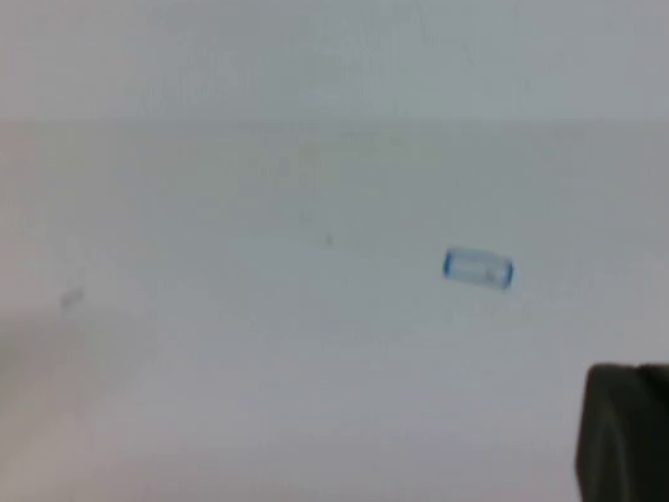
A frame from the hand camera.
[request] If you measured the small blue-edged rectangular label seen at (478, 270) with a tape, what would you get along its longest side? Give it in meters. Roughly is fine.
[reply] 0.04
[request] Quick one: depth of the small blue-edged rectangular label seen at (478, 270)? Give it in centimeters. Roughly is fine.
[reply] 45
